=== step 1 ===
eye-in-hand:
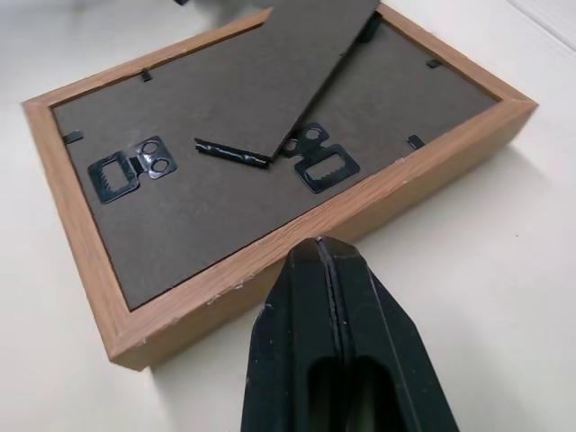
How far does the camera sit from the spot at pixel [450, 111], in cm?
15.2
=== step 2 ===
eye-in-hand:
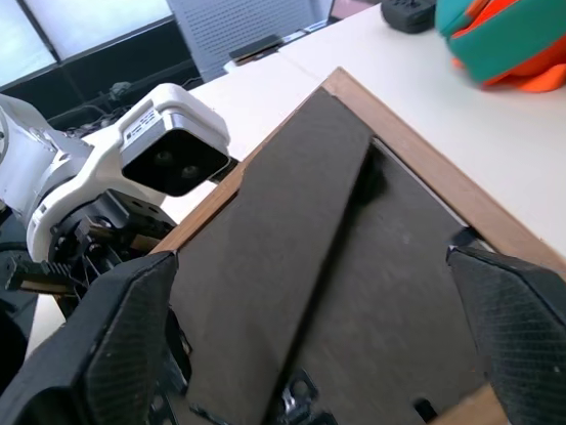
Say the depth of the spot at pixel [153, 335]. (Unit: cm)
7.9
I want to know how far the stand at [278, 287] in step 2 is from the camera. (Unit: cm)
14.6
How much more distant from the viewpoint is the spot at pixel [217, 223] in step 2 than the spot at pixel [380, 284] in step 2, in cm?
5.3
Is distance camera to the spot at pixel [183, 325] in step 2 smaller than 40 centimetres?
yep
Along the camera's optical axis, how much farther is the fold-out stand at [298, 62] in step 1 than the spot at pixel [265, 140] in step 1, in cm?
3.3
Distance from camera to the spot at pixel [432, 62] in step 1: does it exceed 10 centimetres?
yep
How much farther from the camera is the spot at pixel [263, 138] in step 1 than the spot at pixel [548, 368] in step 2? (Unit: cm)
7.5
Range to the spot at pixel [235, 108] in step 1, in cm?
15.4
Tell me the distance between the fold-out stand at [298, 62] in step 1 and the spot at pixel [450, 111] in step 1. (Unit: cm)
7.5
